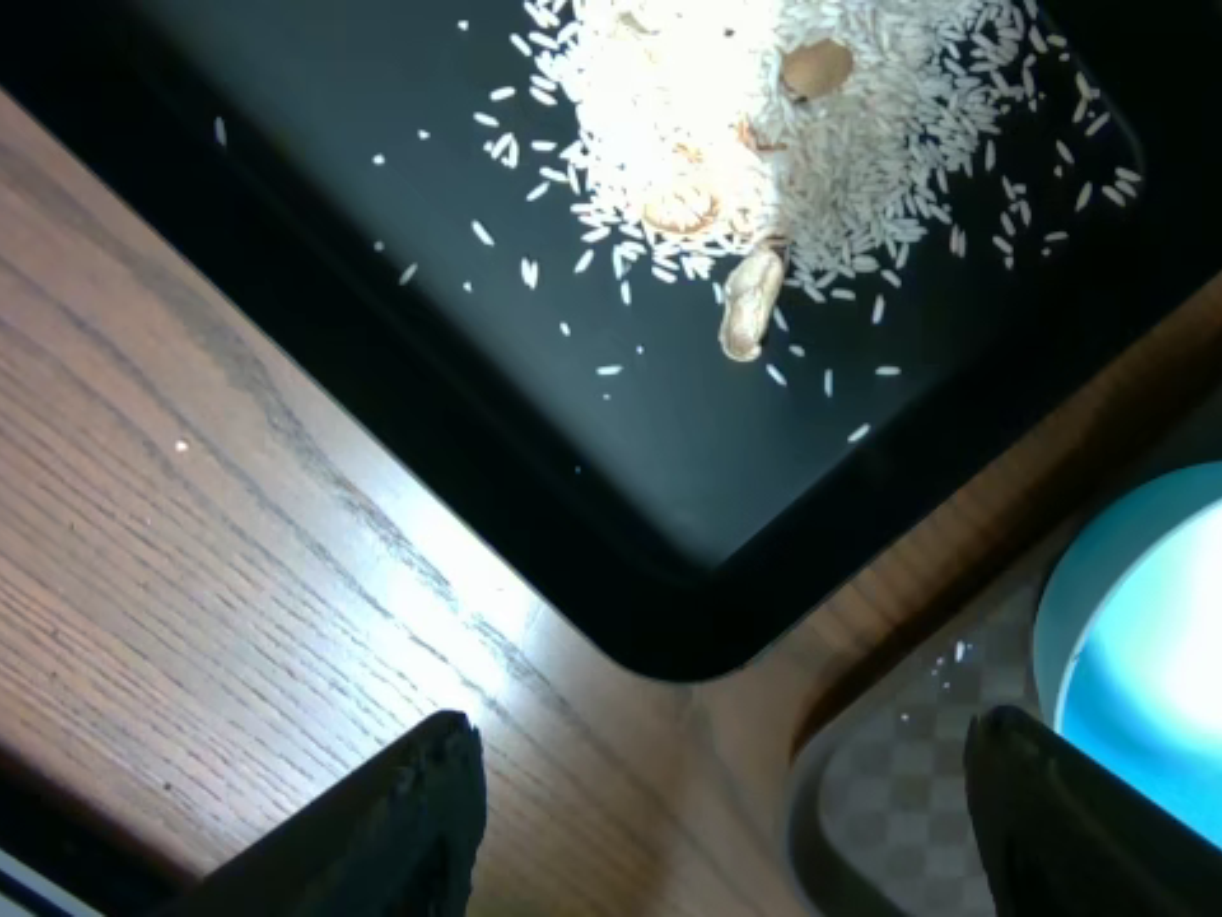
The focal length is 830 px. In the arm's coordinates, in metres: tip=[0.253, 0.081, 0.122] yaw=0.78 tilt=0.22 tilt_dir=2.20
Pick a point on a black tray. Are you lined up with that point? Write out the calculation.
Black tray: at (681, 505)
Spot straight below the gripper: (699, 468)
Gap right in the picture ~ -0.005 m
Gap up in the picture ~ -0.011 m
Picture right, in the arm's axes = (cos(yaw), sin(yaw)) = (cos(0.78), sin(0.78)) = (0.711, 0.703)
Picture up, in the arm's axes = (-sin(yaw), cos(yaw)) = (-0.703, 0.711)
Move = gap right * picture right + gap up * picture up = -0.005 * (0.711, 0.703) + (-0.011) * (-0.703, 0.711) = (0.004, -0.011) m
Target = tip + move = (0.253, 0.081) + (0.004, -0.011) = (0.257, 0.070) m
Length of the move = sqrt(0.004**2 + (-0.011)**2) = 0.012 m
Lined up (within 0.02 m)? 0.012 < 0.02, so yes
